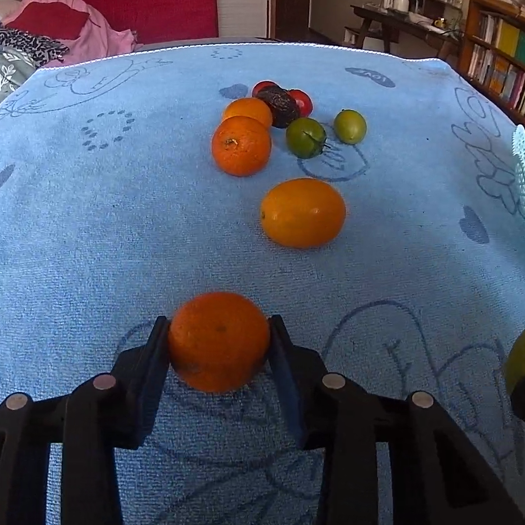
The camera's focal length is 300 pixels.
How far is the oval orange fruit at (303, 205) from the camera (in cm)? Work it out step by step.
Actual size ≈ 3.5 cm
Opposite edges: (303, 177), (303, 247)
Size in the image = 247 - 177 = 70 px
Depth = focal length × actual size / size in the image = 300 × 3.5 / 70 = 15.0 cm
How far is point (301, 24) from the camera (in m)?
4.025
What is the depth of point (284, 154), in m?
0.212
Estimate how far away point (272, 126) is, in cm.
23.7
